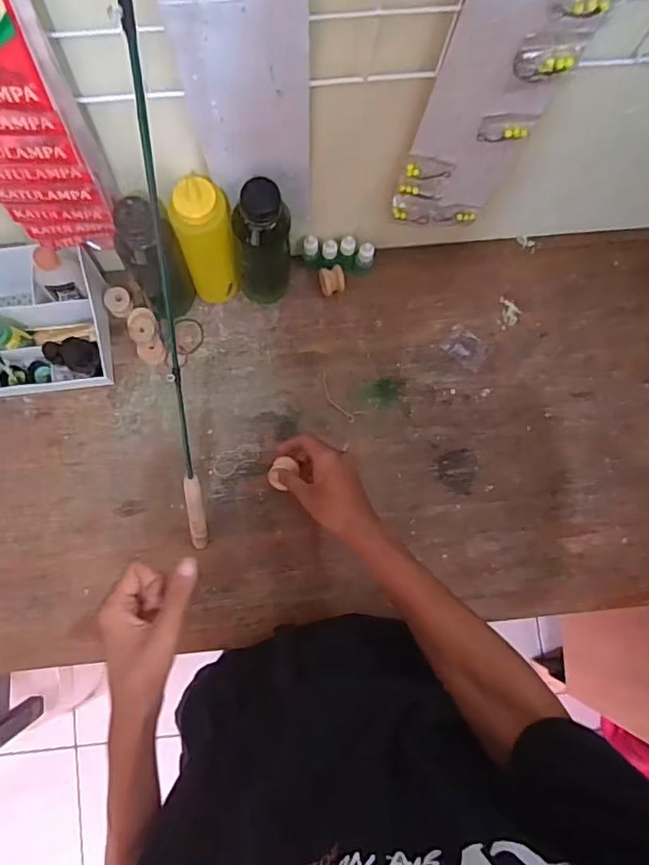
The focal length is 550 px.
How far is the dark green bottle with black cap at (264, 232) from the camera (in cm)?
62.9
